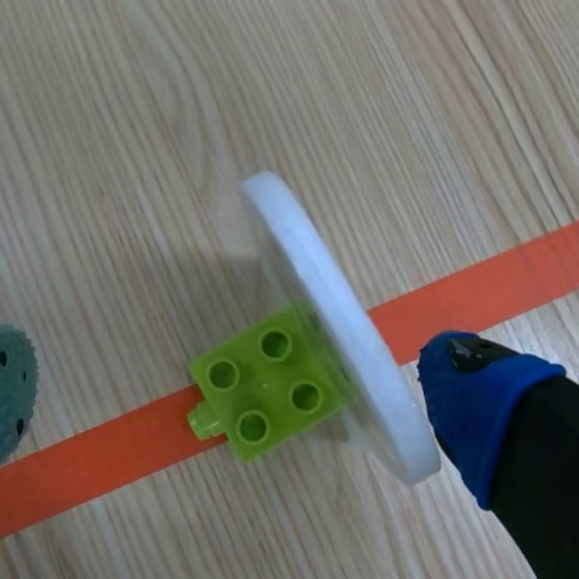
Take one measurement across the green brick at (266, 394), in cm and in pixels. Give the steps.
Physical span: about 3.2 cm
Edge pixels: (234, 338), (290, 435)
Span in pixels = sqrt((290 - 234)^2 + (435 - 338)^2) = 112 px
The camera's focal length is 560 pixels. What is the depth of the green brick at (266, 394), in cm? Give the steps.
Distance = focal length * physical span / span in pixels = 560 * 3.2 / 112 = 16.0 cm
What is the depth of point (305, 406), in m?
0.158
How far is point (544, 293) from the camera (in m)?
0.179
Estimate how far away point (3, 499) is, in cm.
17.3
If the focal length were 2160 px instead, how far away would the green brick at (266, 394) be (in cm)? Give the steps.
Distance = focal length * physical span / span in pixels = 2160 * 3.2 / 112 = 61.7 cm
